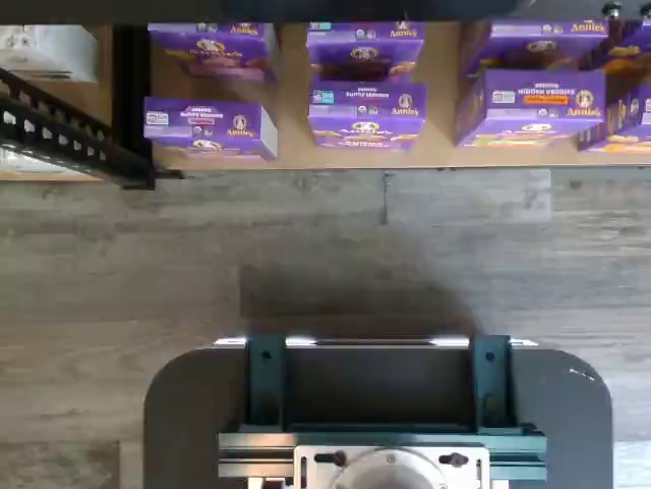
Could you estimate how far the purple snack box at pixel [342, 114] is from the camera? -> 0.721 meters.
